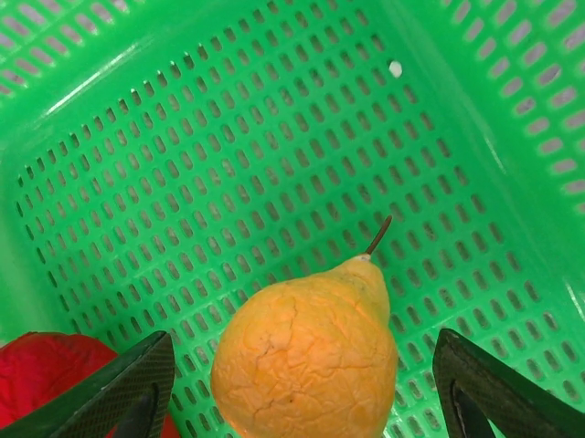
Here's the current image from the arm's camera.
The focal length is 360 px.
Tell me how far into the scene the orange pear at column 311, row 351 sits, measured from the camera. Maybe 8.1 cm.
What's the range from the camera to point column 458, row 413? Maybe 8.1 cm.
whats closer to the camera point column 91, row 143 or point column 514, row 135 I'd say point column 514, row 135.
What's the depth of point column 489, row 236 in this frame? About 12.4 cm from the camera.
